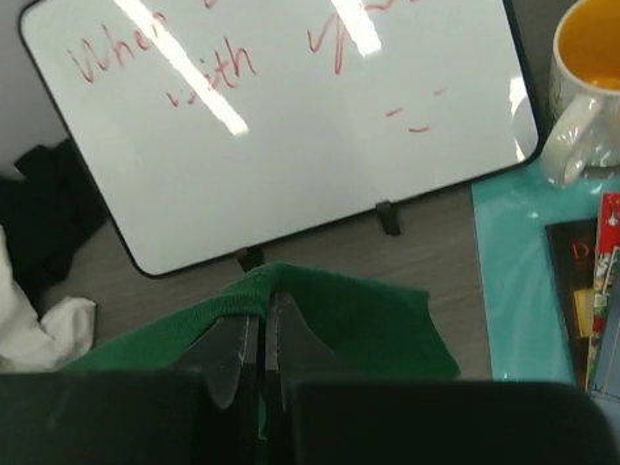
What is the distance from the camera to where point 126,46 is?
0.464m

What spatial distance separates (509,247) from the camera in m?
0.453

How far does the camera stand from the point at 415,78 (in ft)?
1.413

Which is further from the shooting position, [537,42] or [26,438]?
[537,42]

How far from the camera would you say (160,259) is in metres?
0.539

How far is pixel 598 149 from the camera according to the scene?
410 millimetres

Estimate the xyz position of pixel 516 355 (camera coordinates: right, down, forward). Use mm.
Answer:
(167, 100, 427)

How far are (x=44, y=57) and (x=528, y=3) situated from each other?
0.475 metres

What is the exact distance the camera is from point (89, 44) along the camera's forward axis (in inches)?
18.47

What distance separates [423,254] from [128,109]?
31.1 cm

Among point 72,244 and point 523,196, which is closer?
point 523,196

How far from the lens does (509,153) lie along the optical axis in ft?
1.438

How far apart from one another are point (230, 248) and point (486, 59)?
287 mm

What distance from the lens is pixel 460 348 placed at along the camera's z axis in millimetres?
444

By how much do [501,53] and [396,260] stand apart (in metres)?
0.195

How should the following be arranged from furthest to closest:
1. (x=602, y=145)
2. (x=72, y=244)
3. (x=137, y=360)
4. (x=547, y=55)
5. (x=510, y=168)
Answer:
(x=72, y=244)
(x=547, y=55)
(x=510, y=168)
(x=602, y=145)
(x=137, y=360)

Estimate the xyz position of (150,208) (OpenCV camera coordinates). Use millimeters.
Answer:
(-164, -25, 519)

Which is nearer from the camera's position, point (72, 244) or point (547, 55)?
point (547, 55)

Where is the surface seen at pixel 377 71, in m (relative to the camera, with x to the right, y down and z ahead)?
(0.056, -0.134, 0.434)

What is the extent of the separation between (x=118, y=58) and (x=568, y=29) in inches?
14.72

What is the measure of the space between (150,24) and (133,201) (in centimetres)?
17.4

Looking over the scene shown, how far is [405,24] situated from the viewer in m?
0.417

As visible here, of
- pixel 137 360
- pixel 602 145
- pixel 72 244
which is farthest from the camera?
pixel 72 244
